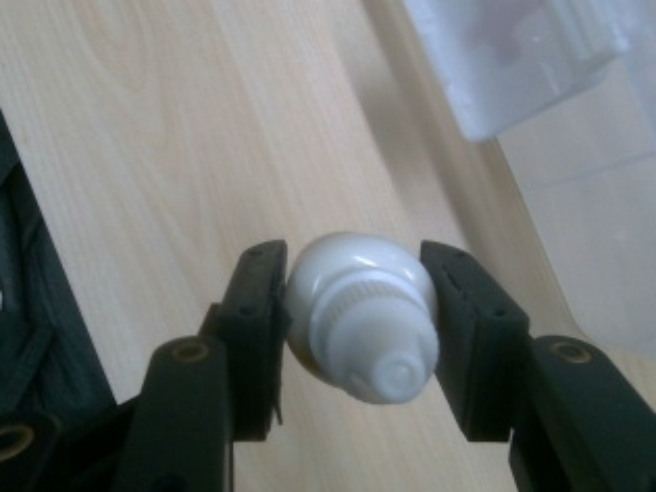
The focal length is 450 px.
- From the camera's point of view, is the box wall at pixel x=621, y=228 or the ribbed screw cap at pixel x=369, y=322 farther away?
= box wall
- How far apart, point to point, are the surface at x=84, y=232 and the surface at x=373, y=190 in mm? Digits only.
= 137
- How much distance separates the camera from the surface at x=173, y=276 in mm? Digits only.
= 208
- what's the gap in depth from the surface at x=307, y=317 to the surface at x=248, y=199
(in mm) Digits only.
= 128
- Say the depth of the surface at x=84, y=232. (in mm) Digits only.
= 204
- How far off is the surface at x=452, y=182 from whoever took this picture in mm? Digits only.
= 222
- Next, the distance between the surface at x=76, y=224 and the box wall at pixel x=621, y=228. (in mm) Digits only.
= 231
